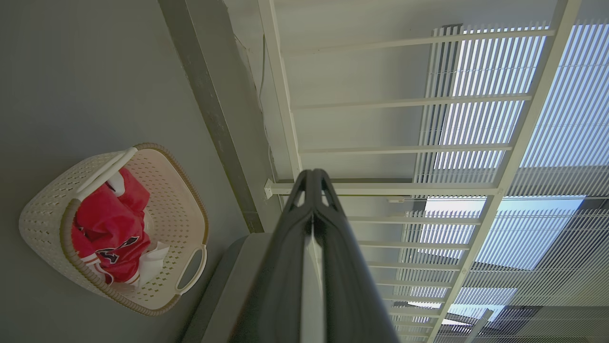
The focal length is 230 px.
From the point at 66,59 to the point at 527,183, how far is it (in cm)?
170.2

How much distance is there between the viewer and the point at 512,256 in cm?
130.6

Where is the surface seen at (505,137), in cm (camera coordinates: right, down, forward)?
(78.9, -9.8, 87.7)

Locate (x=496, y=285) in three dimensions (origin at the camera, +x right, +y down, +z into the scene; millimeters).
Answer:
(1268, 808, 1458)

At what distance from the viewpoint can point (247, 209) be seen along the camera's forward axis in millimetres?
1009

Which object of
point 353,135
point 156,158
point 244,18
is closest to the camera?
point 156,158

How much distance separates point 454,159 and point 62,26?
1.265m

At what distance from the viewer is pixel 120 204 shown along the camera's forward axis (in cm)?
37.1

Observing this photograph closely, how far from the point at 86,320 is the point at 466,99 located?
46.77 inches

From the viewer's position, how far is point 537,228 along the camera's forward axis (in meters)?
1.178

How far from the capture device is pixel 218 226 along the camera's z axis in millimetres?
837

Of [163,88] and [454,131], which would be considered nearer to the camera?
[163,88]

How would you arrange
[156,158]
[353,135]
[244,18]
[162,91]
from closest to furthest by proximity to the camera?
1. [156,158]
2. [162,91]
3. [244,18]
4. [353,135]

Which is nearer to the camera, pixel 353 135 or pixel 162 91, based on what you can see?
pixel 162 91

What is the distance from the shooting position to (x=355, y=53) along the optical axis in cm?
95.0

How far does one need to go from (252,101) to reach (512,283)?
194.5 centimetres

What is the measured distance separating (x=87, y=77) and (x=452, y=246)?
4.907ft

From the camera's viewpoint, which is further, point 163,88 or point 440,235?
point 440,235

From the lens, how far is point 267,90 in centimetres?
105.1

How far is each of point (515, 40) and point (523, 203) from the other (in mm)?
836

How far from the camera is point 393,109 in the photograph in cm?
105.2

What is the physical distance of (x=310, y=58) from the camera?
38.87 inches

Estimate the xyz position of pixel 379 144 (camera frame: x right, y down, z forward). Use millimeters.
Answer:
(381, -96, 1164)
